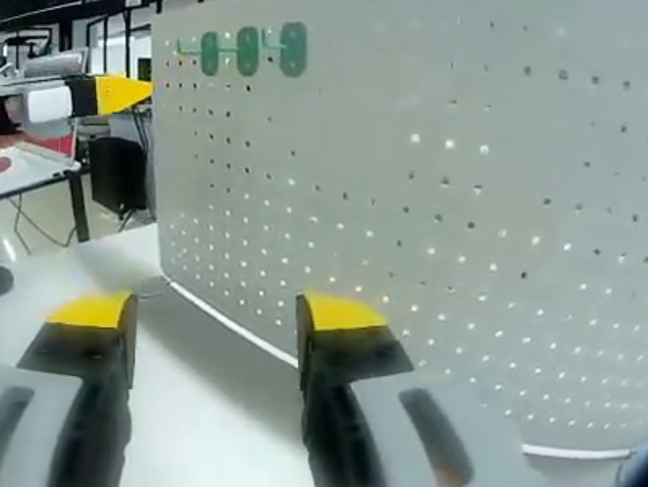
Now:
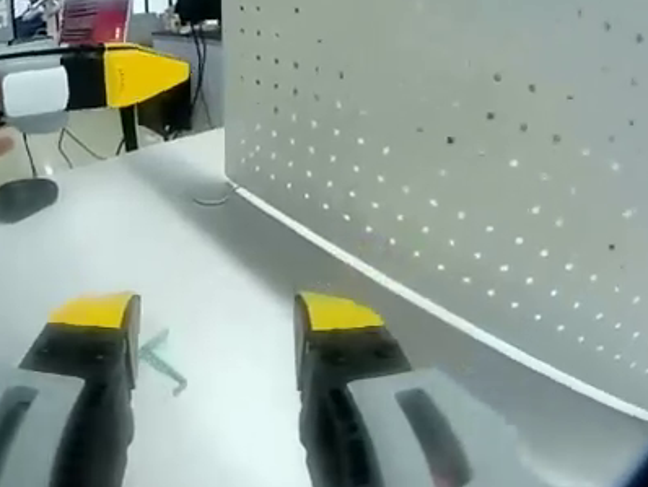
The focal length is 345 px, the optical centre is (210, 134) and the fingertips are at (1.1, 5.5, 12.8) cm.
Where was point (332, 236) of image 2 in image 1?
[261, 327]
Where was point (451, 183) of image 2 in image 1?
[374, 271]
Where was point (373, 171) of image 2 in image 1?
[302, 261]
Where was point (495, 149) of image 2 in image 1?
[414, 238]
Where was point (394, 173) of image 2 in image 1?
[321, 262]
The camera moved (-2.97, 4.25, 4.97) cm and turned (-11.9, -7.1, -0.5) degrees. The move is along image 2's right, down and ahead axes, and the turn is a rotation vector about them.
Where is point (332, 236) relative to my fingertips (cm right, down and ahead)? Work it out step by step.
Same point in image 1: (261, 327)
Lens distortion: too large to triangulate
Depth by eye ≈ 31.7 cm
Right of the camera ≈ 12.1 cm
Down from the camera ≈ 10.2 cm
Offset = (right, down, depth) − fingertips = (12.1, 10.2, 31.7) − (1.1, 5.5, 12.8) = (11.0, 4.7, 18.9) cm
Is that point where the fingertips would close? no
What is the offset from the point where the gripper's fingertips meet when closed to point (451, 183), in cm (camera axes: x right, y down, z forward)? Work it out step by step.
Same point in image 1: (374, 271)
Lens distortion: too large to triangulate
Depth by eye ≈ 20.4 cm
Right of the camera ≈ 17.4 cm
Down from the camera ≈ 3.6 cm
Offset = (right, down, depth) − fingertips = (17.4, 3.6, 20.4) − (1.1, 5.5, 12.8) = (16.3, -1.9, 7.6) cm
Is that point where the fingertips would close? no
